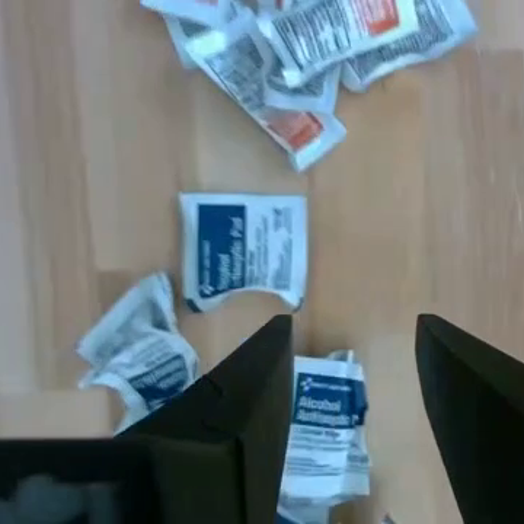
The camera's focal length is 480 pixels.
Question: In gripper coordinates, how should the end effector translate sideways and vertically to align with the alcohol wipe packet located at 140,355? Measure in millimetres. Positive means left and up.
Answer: +81, -45

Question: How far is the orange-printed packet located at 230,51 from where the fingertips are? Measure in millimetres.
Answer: 123

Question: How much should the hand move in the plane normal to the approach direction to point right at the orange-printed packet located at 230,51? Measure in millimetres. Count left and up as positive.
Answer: +44, +66

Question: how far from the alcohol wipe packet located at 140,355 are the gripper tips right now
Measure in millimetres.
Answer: 112

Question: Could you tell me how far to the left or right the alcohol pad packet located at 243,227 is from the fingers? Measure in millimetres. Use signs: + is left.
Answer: +41

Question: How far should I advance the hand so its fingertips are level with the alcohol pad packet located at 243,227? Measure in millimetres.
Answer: 82

